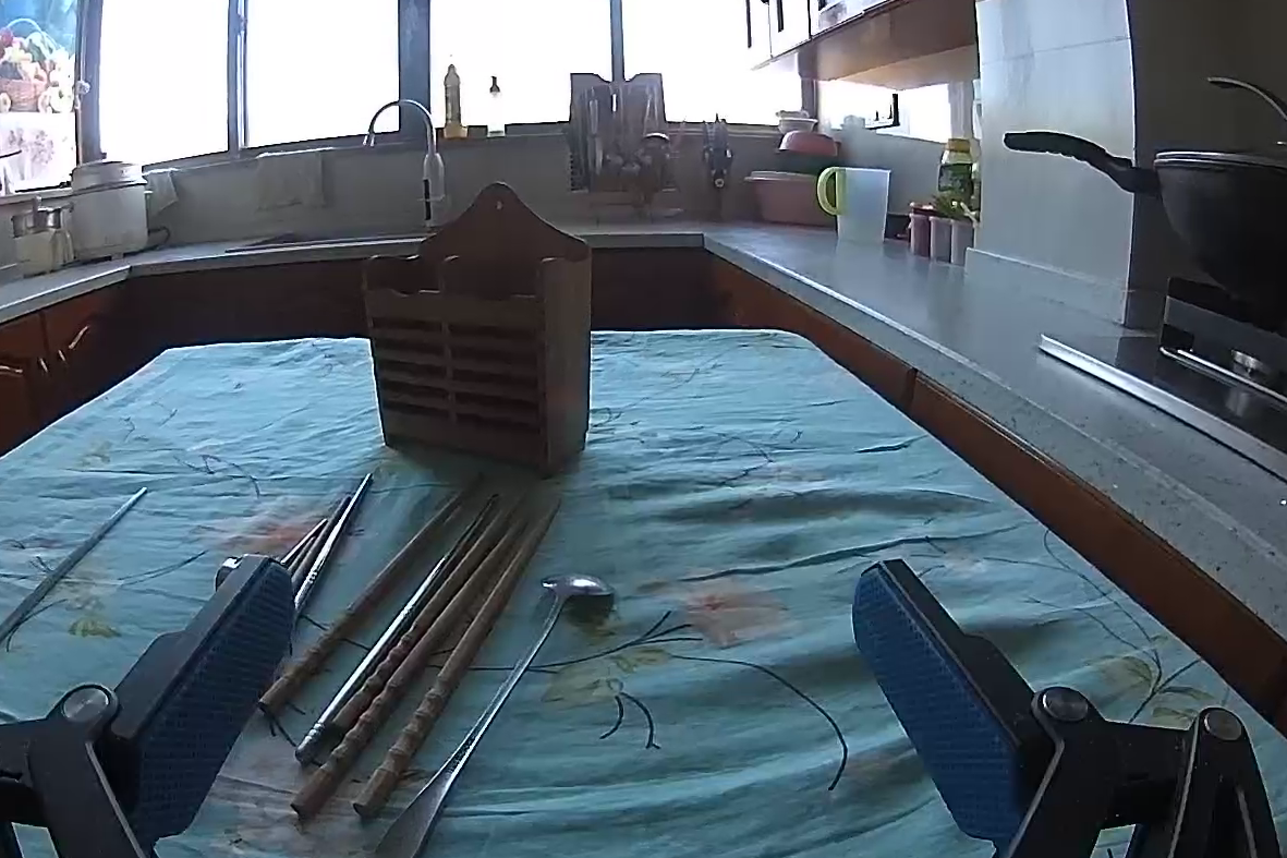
If this photo were placed immediately to the left of another photo, would the sink tap be closer to the join than to this photo's outer edge?
A: yes B: no

B

Would nudging the camera leftward bring the sink tap closer to the middle of the view?
A: no B: yes

B

